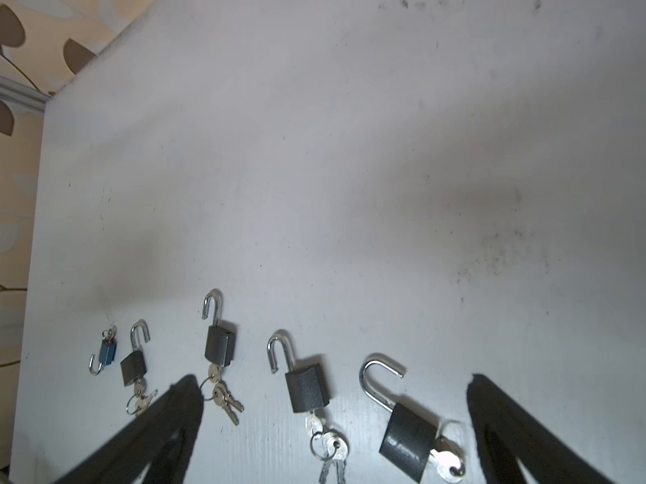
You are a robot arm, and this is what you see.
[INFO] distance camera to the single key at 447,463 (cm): 17
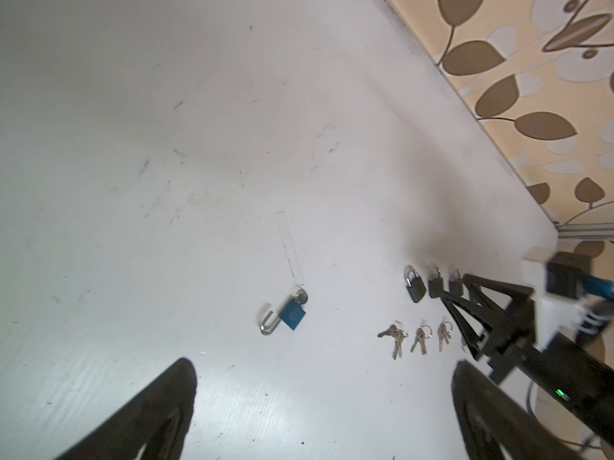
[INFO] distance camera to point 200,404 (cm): 27
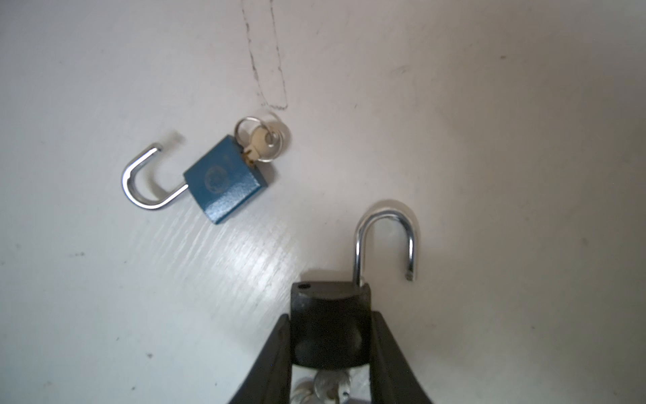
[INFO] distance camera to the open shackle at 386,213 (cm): 9
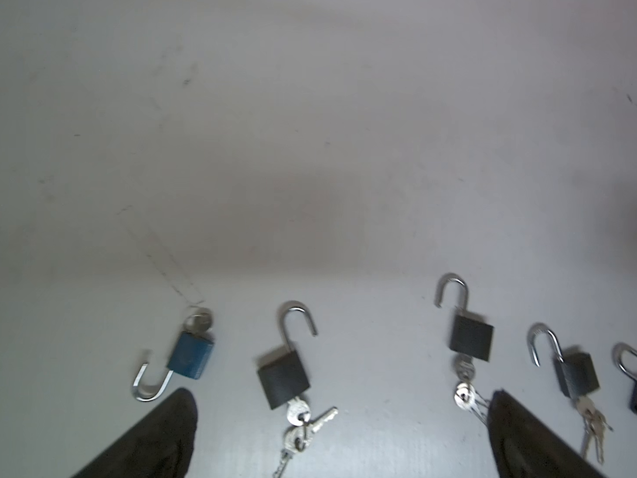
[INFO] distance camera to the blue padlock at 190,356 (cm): 22
